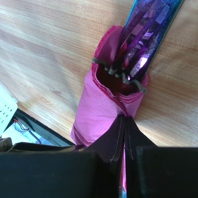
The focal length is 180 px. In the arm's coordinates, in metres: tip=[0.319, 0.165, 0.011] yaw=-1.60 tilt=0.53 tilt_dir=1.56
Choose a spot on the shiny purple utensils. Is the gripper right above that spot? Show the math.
Shiny purple utensils: at (145, 29)
Going straight down, the gripper lands at: (126, 115)
Offset right in the picture ≈ 0.014 m
Offset up in the picture ≈ 0.085 m
Picture right, in the arm's axes = (cos(yaw), sin(yaw)) = (cos(-1.60), sin(-1.60)) = (-0.029, -1.000)
Picture up, in the arm's axes = (-sin(yaw), cos(yaw)) = (1.000, -0.029)
Move = offset right × picture right + offset up × picture up = 0.014 × (-0.029, -1.000) + 0.085 × (1.000, -0.029) = (0.085, -0.016) m
New position = tip + move = (0.319, 0.165) + (0.085, -0.016) = (0.404, 0.149) m
Length of the move = √(0.085² + (-0.016)²) = 0.086 m
Lined up (within 0.02 m)? 0.086 ≥ 0.02, so no
